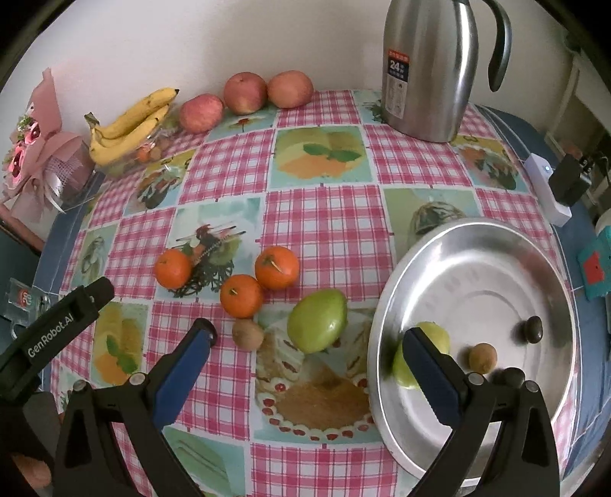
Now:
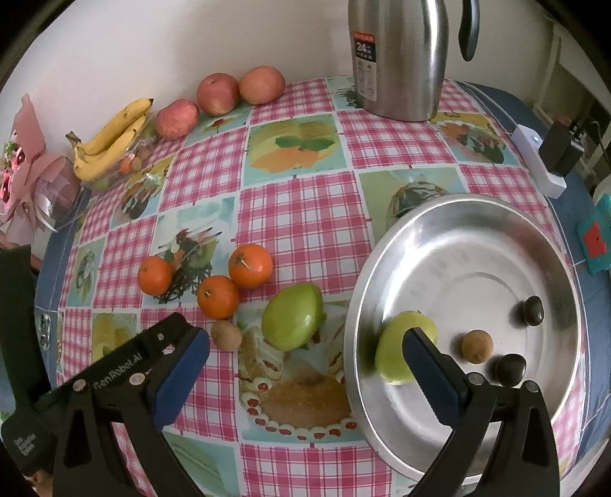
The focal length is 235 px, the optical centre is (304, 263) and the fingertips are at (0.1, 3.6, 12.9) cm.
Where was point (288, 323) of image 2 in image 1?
[315, 326]
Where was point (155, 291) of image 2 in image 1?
[172, 284]
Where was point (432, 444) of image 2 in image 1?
[436, 447]
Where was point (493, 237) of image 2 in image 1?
[502, 259]
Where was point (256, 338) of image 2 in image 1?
[277, 339]
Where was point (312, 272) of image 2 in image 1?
[336, 278]
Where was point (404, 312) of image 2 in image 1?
[422, 323]
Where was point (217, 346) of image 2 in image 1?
[237, 344]
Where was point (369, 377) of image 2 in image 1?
[387, 382]
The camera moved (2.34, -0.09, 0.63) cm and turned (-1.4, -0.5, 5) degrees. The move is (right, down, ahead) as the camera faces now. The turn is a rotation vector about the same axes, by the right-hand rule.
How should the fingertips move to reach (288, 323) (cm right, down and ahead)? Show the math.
In image 1: (315, 326)
Lens distortion: small
Without the rotation = (315, 326) rotated by (1.4, 0.5, -5) degrees = (322, 319)
Parallax in x = 322 - 288 = 34 px
Pixels from centre = 322 - 304 = 18 px
Depth = (focal length * move right - pixels from centre * move ahead) / parallax = (235 * 2.34 - 18 * 0.63) / 34 = (549.9 - 11.34) / 34 = 538.56 / 34 = 15.8 cm
Right of the camera = (x - centre x) * depth / focal length = (288 - 304) * 15.8 / 235 = -1.1 cm
Down from the camera = (y - centre y) * depth / focal length = (323 - 263) * 15.8 / 235 = 4.0 cm
Offset = (right, down, depth) - fingertips = (-1.1, 4.0, 15.8) - (0.1, 3.6, 12.9) = (-1.2, 0.4, 2.9) cm
Between the fingers? no
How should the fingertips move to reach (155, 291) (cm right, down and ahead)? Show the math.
In image 1: (172, 284)
Lens distortion: too large to triangulate
Depth by eye: about 19.7 cm
Right of the camera: about -14.8 cm
Down from the camera: about 2.8 cm
Offset = (right, down, depth) - fingertips = (-14.8, 2.8, 19.7) - (0.1, 3.6, 12.9) = (-14.9, -0.8, 6.8) cm
Between the fingers? no
